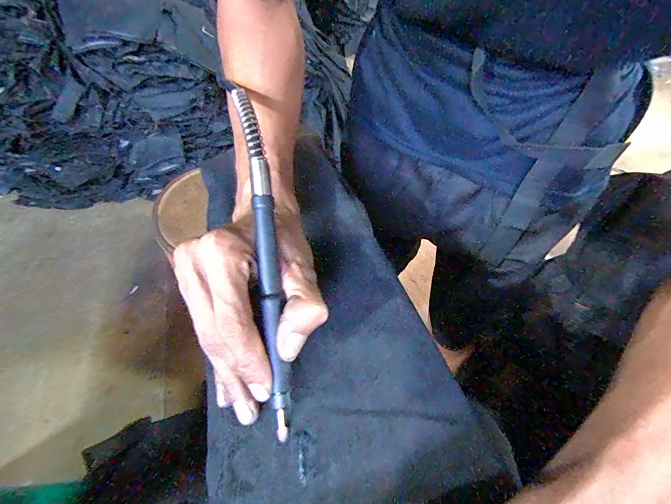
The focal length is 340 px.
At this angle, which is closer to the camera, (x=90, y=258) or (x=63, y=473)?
(x=63, y=473)

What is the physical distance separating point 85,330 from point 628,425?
137.5 centimetres

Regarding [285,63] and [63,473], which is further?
[63,473]

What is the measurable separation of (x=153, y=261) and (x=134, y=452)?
2.149 feet

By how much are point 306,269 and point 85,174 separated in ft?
5.227

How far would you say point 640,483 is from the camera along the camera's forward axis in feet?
0.461

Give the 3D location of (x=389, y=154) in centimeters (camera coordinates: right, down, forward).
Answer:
(7.4, -13.4, 46.2)

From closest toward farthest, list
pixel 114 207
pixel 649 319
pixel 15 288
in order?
pixel 649 319 < pixel 15 288 < pixel 114 207

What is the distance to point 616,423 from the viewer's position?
158 mm

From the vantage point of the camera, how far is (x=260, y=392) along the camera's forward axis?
0.197 metres

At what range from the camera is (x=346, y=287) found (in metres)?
0.267

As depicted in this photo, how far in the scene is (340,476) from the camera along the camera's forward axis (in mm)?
194

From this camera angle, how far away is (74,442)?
2.960 ft

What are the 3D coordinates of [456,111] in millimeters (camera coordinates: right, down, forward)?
(137, -159, 382)

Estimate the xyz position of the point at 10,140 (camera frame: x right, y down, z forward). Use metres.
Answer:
(-1.207, -0.413, 1.250)

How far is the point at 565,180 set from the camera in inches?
15.45

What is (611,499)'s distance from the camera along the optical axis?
14.2cm

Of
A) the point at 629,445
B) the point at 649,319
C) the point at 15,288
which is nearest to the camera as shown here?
the point at 629,445

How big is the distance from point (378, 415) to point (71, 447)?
1078mm

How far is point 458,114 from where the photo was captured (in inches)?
15.05

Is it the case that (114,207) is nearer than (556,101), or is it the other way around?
(556,101)

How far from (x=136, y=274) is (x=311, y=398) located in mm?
1285

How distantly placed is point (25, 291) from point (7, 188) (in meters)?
0.542
